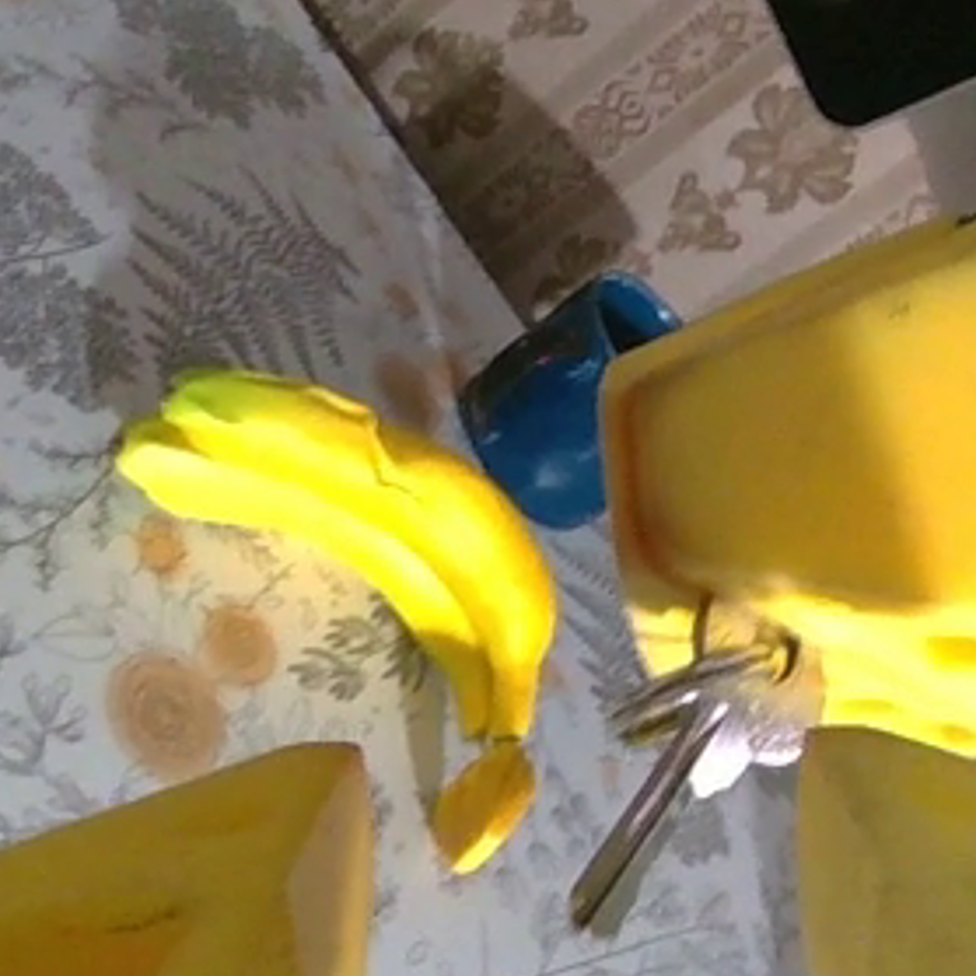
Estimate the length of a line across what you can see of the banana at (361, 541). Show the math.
Physical span ≈ 15.5 cm
Endpoints: (220, 371), (524, 737)
Span in pixels = sqrt((524 - 220)^2 + (737 - 371)^2) = 476 px
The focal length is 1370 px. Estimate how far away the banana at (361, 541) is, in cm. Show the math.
Depth = focal length * physical span / span in pixels = 1370 * 15.5 / 476 = 44.6 cm
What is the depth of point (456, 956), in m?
0.416
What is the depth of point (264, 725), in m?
0.410
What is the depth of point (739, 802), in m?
0.599
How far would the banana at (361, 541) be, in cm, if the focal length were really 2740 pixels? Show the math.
Depth = focal length * physical span / span in pixels = 2740 * 15.5 / 476 = 89.2 cm
